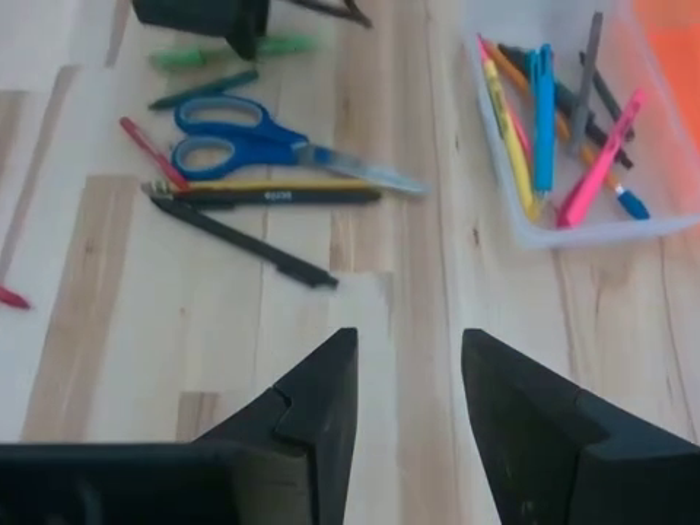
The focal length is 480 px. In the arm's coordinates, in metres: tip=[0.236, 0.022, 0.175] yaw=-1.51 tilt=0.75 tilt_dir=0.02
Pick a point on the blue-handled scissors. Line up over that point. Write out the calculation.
Blue-handled scissors: pixel (258, 143)
Where the gripper would land: (371, 416)
Error right in the image ≈ -0.084 m
Error up in the image ≈ 0.191 m
Image right, in the arm's axes = (cos(yaw), sin(yaw)) = (cos(-1.51), sin(-1.51)) = (0.061, -0.998)
Image up, in the arm's axes = (-sin(yaw), cos(yaw)) = (0.998, 0.061)
Move = error right · image right + error up · image up = -0.084 · (0.061, -0.998) + 0.191 · (0.998, 0.061) = (0.185, 0.095) m
Goal = tip + move = (0.236, 0.022) + (0.185, 0.095) = (0.421, 0.117) m
Distance to move = √(0.185² + 0.095²) = 0.208 m
Lined up before the move (within 0.02 m)? 0.208 ≥ 0.02, so no
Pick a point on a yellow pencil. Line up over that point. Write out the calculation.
Yellow pencil: pixel (499, 101)
Where the gripper would land: (371, 416)
Error right in the image ≈ 0.096 m
Error up in the image ≈ 0.226 m
Image right, in the arm's axes = (cos(yaw), sin(yaw)) = (cos(-1.51), sin(-1.51)) = (0.061, -0.998)
Image up, in the arm's axes = (-sin(yaw), cos(yaw)) = (0.998, 0.061)
Move = error right · image right + error up · image up = 0.096 · (0.061, -0.998) + 0.226 · (0.998, 0.061) = (0.231, -0.082) m
Goal = tip + move = (0.236, 0.022) + (0.231, -0.082) = (0.467, -0.060) m
Distance to move = √(0.231² + (-0.082)²) = 0.245 m
Lined up before the move (within 0.02 m)? 0.245 ≥ 0.02, so no
